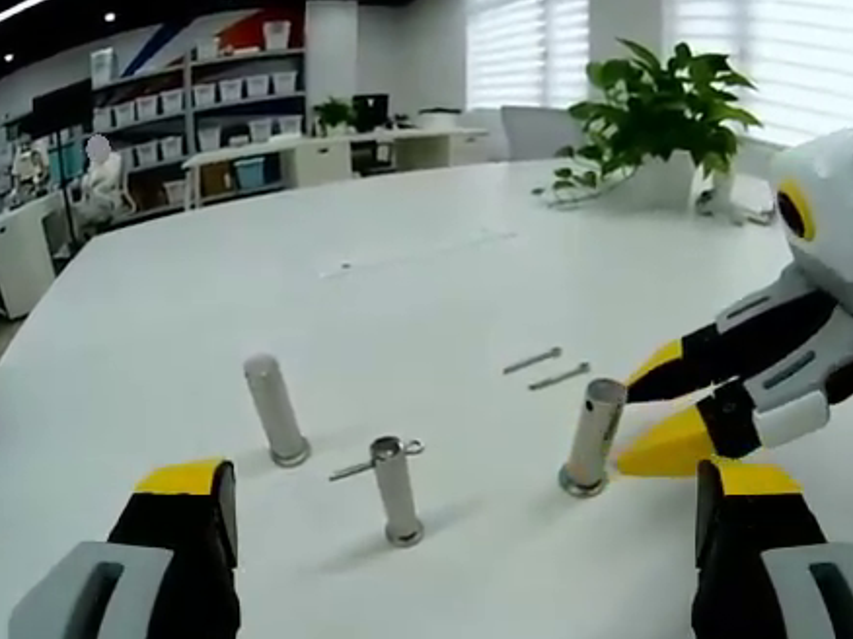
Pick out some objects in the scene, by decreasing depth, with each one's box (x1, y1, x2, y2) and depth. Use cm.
white storage bin: [243, 74, 271, 97]; 406.1 cm
white storage bin: [263, 19, 290, 51]; 394.9 cm
white storage bin: [218, 80, 243, 103]; 393.4 cm
white storage bin: [160, 136, 183, 160]; 379.4 cm
white storage bin: [193, 82, 218, 107]; 377.4 cm
black computer monitor: [352, 94, 389, 132]; 342.7 cm
green potted plant: [314, 97, 354, 134]; 298.5 cm
white desk: [183, 129, 487, 210]; 258.9 cm
gray office chair: [501, 107, 584, 162]; 135.8 cm
green potted plant: [549, 39, 760, 208]; 69.8 cm

